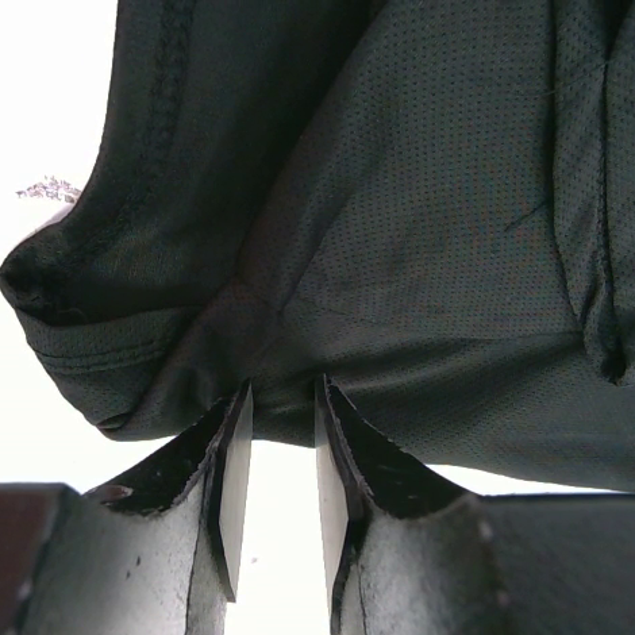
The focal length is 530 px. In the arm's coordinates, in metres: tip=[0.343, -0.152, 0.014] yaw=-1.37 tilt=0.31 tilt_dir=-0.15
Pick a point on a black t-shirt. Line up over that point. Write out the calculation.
Black t-shirt: at (438, 206)
Going straight down, the gripper lands at: (279, 388)
Offset right in the picture ≈ 0.036 m
Offset up in the picture ≈ 0.055 m
Picture right, in the arm's axes = (cos(yaw), sin(yaw)) = (cos(-1.37), sin(-1.37)) = (0.199, -0.980)
Picture up, in the arm's axes = (-sin(yaw), cos(yaw)) = (0.980, 0.199)
Move = offset right × picture right + offset up × picture up = 0.036 × (0.199, -0.980) + 0.055 × (0.980, 0.199) = (0.061, -0.024) m
Target = tip + move = (0.343, -0.152) + (0.061, -0.024) = (0.404, -0.176) m
Distance to move = √(0.061² + (-0.024)²) = 0.066 m
Lined up before the move (within 0.02 m)? 0.066 ≥ 0.02, so no
